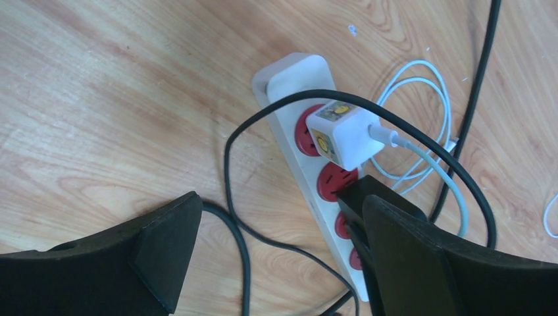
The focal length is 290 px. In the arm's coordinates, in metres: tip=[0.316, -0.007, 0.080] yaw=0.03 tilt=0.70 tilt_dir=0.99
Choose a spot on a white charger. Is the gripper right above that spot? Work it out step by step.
White charger: pixel (346, 135)
Spot straight below the gripper: (242, 157)
Error right in the image ≈ 0.041 m
Error up in the image ≈ 0.028 m
Image right, in the arm's axes = (cos(yaw), sin(yaw)) = (cos(0.03), sin(0.03)) = (1.000, 0.030)
Image up, in the arm's axes = (-sin(yaw), cos(yaw)) = (-0.030, 1.000)
Move = error right · image right + error up · image up = 0.041 · (1.000, 0.030) + 0.028 · (-0.030, 1.000) = (0.040, 0.029) m
Target = tip + move = (0.316, -0.007) + (0.040, 0.029) = (0.356, 0.022) m
Distance to move = √(0.040² + 0.029²) = 0.049 m
Lined up (within 0.02 m)? 0.049 ≥ 0.02, so no
